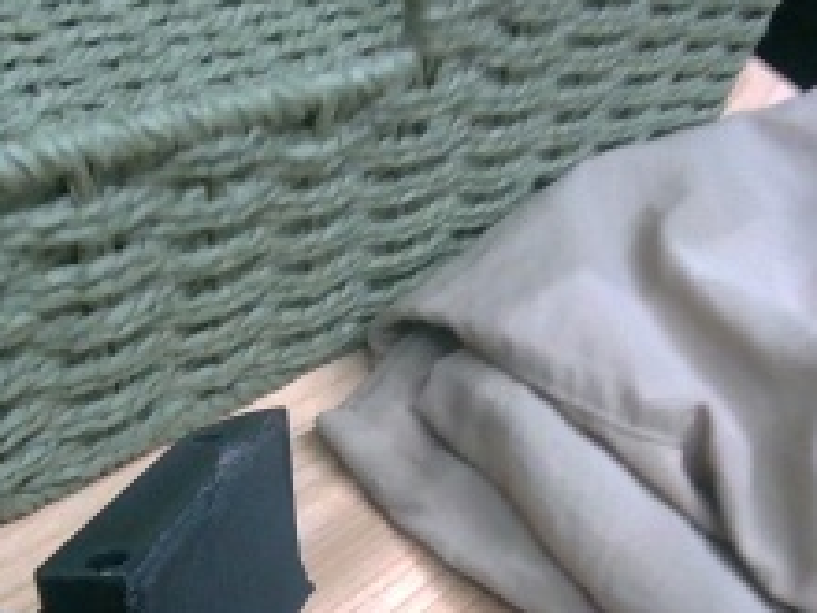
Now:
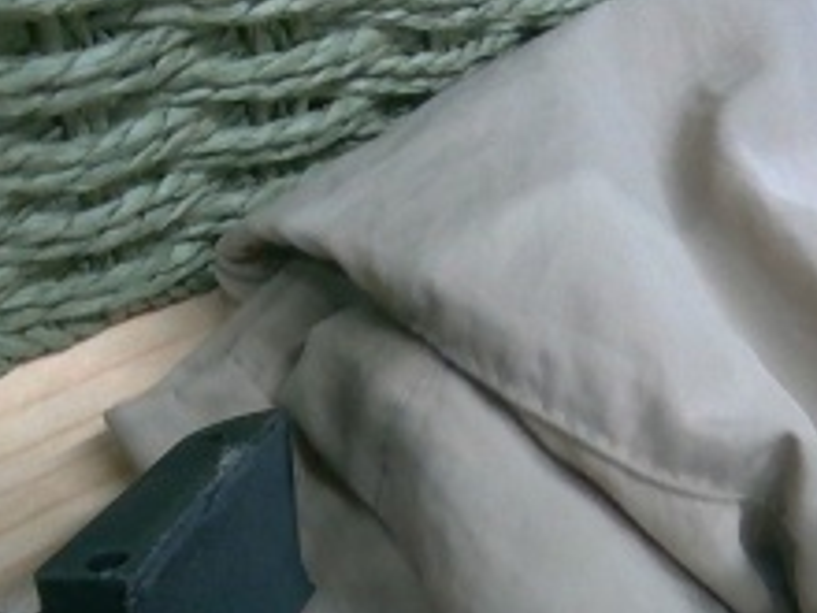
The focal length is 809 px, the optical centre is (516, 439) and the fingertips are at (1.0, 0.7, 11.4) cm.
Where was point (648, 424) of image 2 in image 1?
[625, 402]
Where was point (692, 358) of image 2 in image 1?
[648, 366]
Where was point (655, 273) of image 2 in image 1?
[625, 322]
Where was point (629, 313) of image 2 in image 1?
[612, 344]
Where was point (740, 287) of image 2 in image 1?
[677, 329]
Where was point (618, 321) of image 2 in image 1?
[606, 348]
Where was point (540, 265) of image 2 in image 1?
[561, 321]
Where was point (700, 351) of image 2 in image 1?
[652, 363]
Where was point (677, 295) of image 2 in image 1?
[638, 333]
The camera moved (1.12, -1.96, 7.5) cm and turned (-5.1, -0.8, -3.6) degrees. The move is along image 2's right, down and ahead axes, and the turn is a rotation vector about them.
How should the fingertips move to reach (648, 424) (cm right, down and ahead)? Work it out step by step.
Match in image 1: (625, 402)
Lens distortion: small
Without the rotation = (625, 402) rotated by (5.1, 0.8, 3.6) degrees = (642, 337)
Shift in y = 337 - 424 = -87 px
Pixels from centre = 337 - 439 = -102 px
Depth = (focal length · move down - pixels from centre · move ahead) / shift = (809 · (-1.96) - (-102) · 7.5) / (-87) = (-1585.64 - (-765)) / (-87) = -820.64 / (-87) = 9.4 cm
Right of the camera = (x - centre x) · depth / focal length = (648 - 516) · 9.4 / 809 = 1.5 cm
Down from the camera = (y - centre y) · depth / focal length = (424 - 439) · 9.4 / 809 = -0.2 cm
From the fingertips = (right, down, depth) - fingertips = (1.5, -0.2, 9.4) - (1.0, 0.7, 11.4) = (0.5, -0.9, -2.0) cm
If I closed now, would that point be between the fingertips? maybe
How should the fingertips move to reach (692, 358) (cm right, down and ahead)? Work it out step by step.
Match in image 1: (648, 366)
Lens distortion: small
Without the rotation = (648, 366) rotated by (5.1, 0.8, 3.6) degrees = (668, 301)
Shift in y = 301 - 358 = -57 px
Pixels from centre = 301 - 439 = -138 px
Depth = (focal length · move down - pixels from centre · move ahead) / shift = (809 · (-1.96) - (-138) · 7.5) / (-57) = (-1585.64 - (-1035)) / (-57) = -550.64 / (-57) = 9.7 cm
Right of the camera = (x - centre x) · depth / focal length = (692 - 516) · 9.7 / 809 = 2.1 cm
Down from the camera = (y - centre y) · depth / focal length = (358 - 439) · 9.7 / 809 = -1.0 cm
From the fingertips = (right, down, depth) - fingertips = (2.1, -1.0, 9.7) - (1.0, 0.7, 11.4) = (1.1, -1.7, -1.7) cm
If I closed now, would that point be between the fingertips? no
